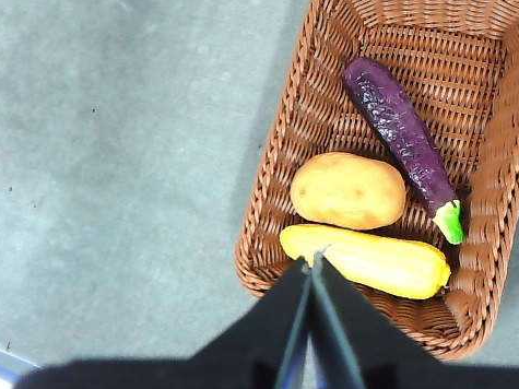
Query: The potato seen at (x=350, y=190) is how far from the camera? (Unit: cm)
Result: Roughly 36 cm
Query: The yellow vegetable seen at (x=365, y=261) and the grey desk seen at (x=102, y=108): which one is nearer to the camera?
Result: The yellow vegetable
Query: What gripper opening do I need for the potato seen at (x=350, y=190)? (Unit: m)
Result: Roughly 0.06 m
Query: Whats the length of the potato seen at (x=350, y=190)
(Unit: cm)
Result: Roughly 9 cm
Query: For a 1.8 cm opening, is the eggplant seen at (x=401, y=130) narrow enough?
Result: Nope
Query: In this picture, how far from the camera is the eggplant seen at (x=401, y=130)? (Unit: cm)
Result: Roughly 39 cm
